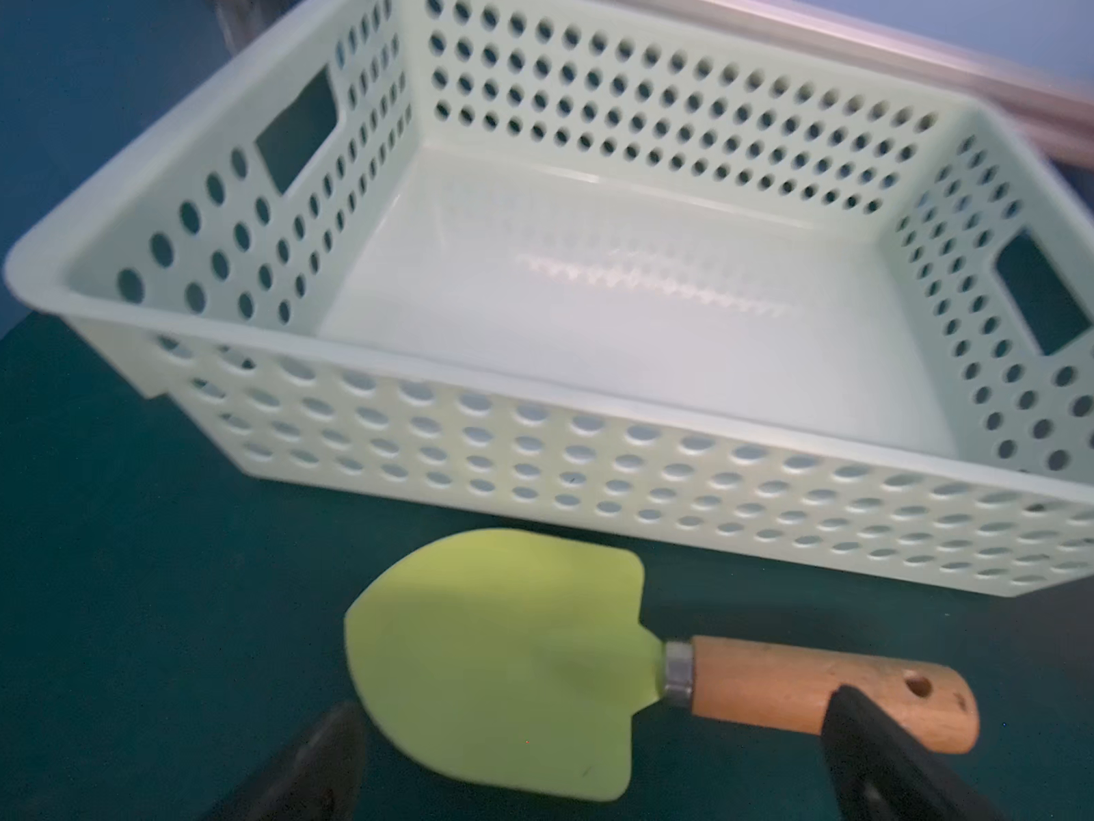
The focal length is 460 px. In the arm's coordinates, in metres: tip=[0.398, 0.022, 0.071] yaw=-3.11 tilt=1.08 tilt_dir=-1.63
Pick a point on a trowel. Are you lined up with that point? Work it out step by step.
Trowel: at (507, 661)
Going straight down, the gripper lands at: (558, 719)
Gap right in the image ≈ -0.017 m
Gap up in the image ≈ 0.015 m
Image right, in the arm's axes = (cos(yaw), sin(yaw)) = (cos(-3.11), sin(-3.11)) = (-1.000, -0.032)
Image up, in the arm's axes = (-sin(yaw), cos(yaw)) = (0.032, -1.000)
Move = gap right × image right + gap up × image up = -0.017 × (-1.000, -0.032) + 0.015 × (0.032, -1.000) = (0.017, -0.014) m
New position = tip + move = (0.398, 0.022) + (0.017, -0.014) = (0.415, 0.008) m
Length of the move = √(0.017² + (-0.014)²) = 0.022 m
Lined up (within 0.02 m)? 0.022 ≥ 0.02, so no
